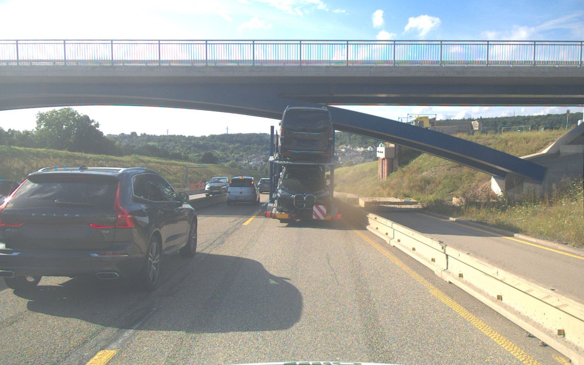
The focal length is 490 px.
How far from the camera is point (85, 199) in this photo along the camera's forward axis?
5.34m

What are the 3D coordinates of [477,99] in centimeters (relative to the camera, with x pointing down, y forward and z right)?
(-521, 3363, 1235)

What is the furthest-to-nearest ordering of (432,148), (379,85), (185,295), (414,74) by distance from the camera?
1. (432,148)
2. (379,85)
3. (414,74)
4. (185,295)

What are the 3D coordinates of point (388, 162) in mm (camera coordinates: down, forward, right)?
(-2022, 59777, 11128)

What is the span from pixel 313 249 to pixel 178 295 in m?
4.82

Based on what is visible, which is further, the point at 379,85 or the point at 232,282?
the point at 379,85

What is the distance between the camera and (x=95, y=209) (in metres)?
5.22

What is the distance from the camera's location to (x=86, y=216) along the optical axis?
16.9 feet

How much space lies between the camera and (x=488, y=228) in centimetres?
1543

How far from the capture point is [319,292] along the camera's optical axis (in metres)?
6.70

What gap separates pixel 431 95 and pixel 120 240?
2654cm

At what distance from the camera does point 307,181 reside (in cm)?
1632

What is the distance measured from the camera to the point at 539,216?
1615cm

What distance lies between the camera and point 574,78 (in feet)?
88.3

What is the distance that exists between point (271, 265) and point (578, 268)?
5.44 m

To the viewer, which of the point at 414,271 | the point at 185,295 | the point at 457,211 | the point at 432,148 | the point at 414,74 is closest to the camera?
the point at 185,295

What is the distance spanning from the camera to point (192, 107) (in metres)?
33.6

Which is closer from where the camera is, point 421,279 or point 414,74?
point 421,279

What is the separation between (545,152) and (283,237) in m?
28.6

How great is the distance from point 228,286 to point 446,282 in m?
3.25

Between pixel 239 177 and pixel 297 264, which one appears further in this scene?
pixel 239 177

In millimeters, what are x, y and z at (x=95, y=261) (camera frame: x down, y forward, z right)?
(830, 5217, -2141)

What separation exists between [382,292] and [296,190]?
369 inches
